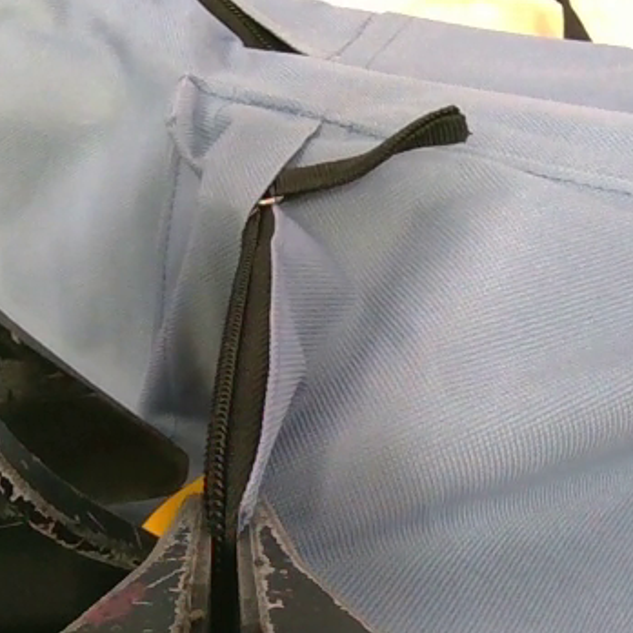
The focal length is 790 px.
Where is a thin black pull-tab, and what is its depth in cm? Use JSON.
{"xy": [441, 128], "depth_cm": 23.4}
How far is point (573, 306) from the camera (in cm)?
22.0
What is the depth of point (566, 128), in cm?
23.6
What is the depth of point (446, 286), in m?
0.224
